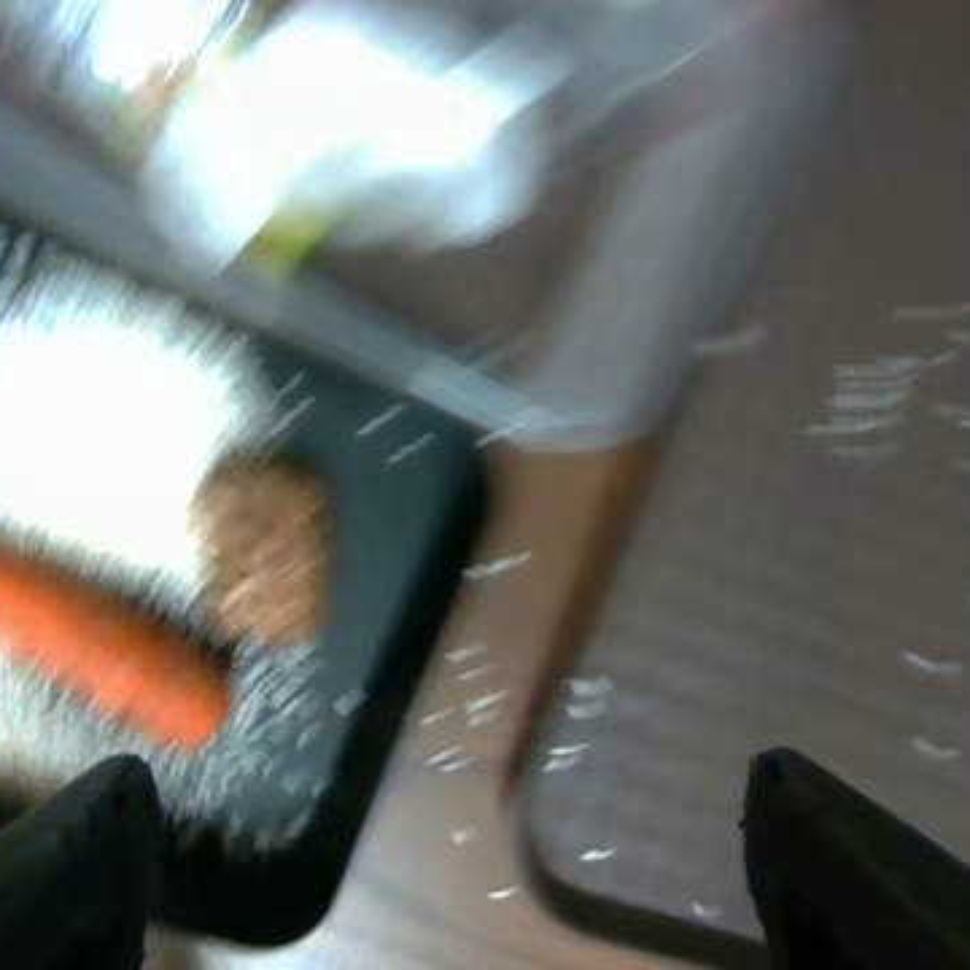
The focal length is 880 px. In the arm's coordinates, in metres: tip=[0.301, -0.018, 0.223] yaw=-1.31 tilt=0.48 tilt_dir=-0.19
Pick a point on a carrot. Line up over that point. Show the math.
Carrot: pixel (47, 618)
Where the gripper would land: (314, 569)
Offset right in the picture ≈ -0.086 m
Offset up in the picture ≈ -0.017 m
Picture right, in the arm's axes = (cos(yaw), sin(yaw)) = (cos(-1.31), sin(-1.31)) = (0.258, -0.966)
Picture up, in the arm's axes = (-sin(yaw), cos(yaw)) = (0.966, 0.258)
Move = offset right * picture right + offset up * picture up = -0.086 * (0.258, -0.966) + (-0.017) * (0.966, 0.258) = (-0.039, 0.079) m
New position = tip + move = (0.301, -0.018) + (-0.039, 0.079) = (0.262, 0.061) m
Length of the move = sqrt((-0.039)^2 + 0.079^2) = 0.088 m
Already lined up (within 0.02 m)? 0.088 >= 0.02, so no
